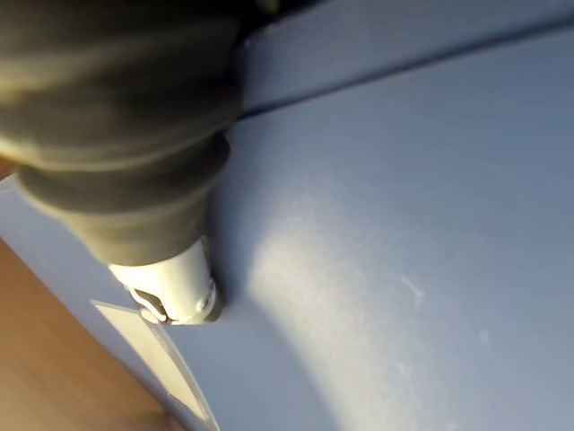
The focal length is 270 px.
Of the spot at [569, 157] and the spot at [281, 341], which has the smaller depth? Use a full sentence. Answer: Between the spot at [569, 157] and the spot at [281, 341], the lens is nearest to the spot at [569, 157].
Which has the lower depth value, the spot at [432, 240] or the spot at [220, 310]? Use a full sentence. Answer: When the spot at [432, 240] and the spot at [220, 310] are compared by distance to the camera, the closer is the spot at [432, 240].
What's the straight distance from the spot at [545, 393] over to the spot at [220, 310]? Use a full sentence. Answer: The distance from the spot at [545, 393] to the spot at [220, 310] is 10.3 cm.
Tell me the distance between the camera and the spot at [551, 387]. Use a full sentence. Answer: The spot at [551, 387] lies at roughly 6.3 cm from the camera.
